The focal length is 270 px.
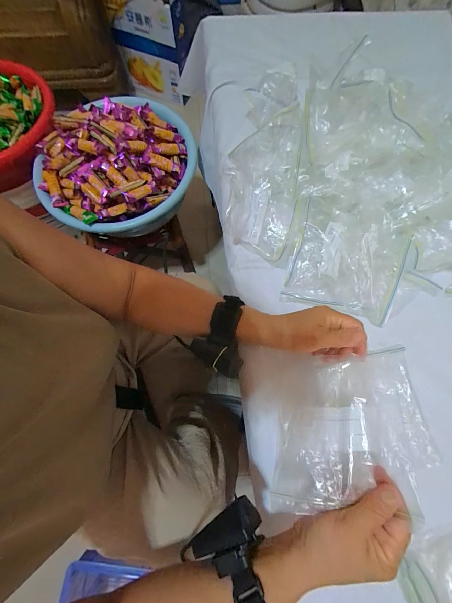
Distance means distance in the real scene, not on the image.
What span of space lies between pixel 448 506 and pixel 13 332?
19.92 inches

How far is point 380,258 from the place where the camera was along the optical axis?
14.42 inches

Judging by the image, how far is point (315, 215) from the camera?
1.248 feet

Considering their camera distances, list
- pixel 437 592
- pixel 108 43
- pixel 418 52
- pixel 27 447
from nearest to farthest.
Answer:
1. pixel 27 447
2. pixel 437 592
3. pixel 418 52
4. pixel 108 43

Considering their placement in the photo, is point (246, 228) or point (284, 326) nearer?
point (284, 326)

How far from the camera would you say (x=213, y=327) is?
35.1 cm

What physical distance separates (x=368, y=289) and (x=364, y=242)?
2.52 inches

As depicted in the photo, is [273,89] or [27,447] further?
[273,89]

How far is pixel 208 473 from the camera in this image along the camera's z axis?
404 millimetres

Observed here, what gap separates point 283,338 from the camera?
315 millimetres

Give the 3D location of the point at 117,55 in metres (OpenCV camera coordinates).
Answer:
(-0.426, -0.972, 1.055)

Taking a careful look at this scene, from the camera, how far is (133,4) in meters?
0.867

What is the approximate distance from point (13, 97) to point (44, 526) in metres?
0.859

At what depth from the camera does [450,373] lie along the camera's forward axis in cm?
36.9

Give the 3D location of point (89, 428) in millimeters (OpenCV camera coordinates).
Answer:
(-146, 135, 285)

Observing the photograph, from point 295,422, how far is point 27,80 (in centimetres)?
92.7

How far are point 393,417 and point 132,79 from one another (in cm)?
148.6

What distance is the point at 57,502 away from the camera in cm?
23.5

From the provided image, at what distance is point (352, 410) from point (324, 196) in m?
0.288

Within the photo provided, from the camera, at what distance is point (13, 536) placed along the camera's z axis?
19.3 cm

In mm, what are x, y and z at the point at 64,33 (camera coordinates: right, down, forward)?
(-535, -888, 888)

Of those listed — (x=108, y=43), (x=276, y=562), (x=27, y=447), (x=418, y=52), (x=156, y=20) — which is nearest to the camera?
(x=27, y=447)

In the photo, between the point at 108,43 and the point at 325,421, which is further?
the point at 108,43
